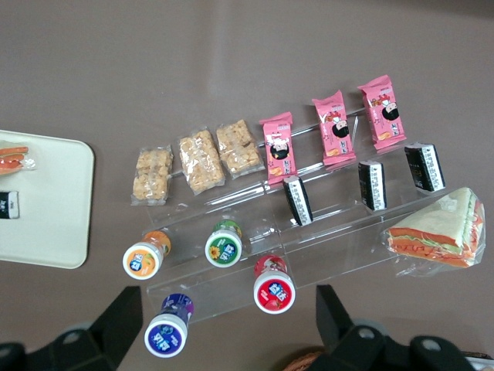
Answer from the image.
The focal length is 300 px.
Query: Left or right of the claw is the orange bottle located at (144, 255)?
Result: left
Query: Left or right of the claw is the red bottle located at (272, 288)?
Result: right
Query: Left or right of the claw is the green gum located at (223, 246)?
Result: left
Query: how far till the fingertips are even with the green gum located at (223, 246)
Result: ~28.7 centimeters
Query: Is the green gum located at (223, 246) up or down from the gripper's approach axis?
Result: down
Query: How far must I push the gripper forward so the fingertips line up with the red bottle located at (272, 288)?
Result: ~22.0 centimeters
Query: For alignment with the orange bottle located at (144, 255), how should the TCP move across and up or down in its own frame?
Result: 15.0 centimeters to the left, then 8.7 centimeters down
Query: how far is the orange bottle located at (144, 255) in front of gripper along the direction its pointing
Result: ~27.9 centimeters
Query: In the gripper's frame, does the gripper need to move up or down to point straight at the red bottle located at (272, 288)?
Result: down
